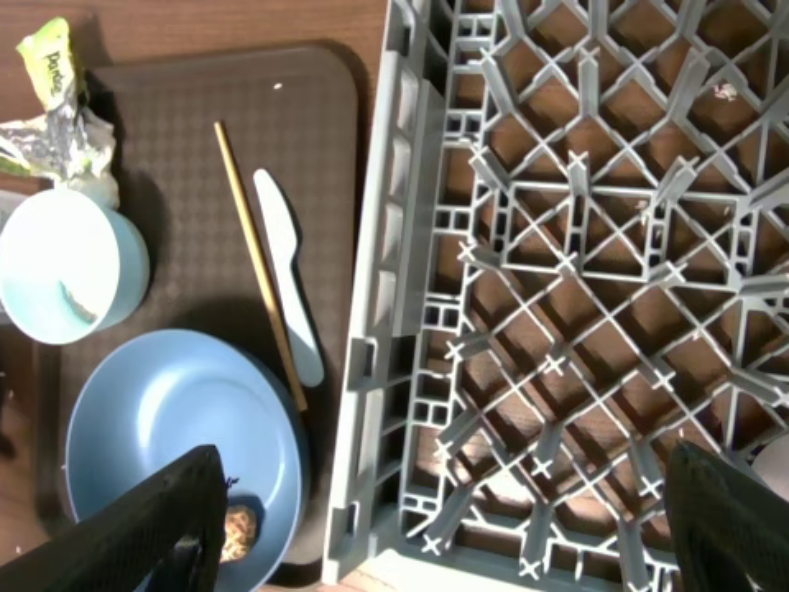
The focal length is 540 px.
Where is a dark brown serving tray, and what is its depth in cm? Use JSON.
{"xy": [281, 92], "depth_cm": 42.1}
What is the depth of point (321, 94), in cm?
41.1
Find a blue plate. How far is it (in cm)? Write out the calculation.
Position in the image: (176, 395)
Opposite edges: (80, 394), (301, 507)
Apparent size = √((301 - 80)² + (507 - 394)²) = 248 px
True size ≈ 19.6 cm
Distance = focal length · true size / apparent size = 540 · 19.6 / 248 = 42.7 cm
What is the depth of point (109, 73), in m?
0.466
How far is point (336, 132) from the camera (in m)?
0.407
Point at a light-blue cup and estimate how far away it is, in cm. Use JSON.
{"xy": [73, 255], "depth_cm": 45.5}
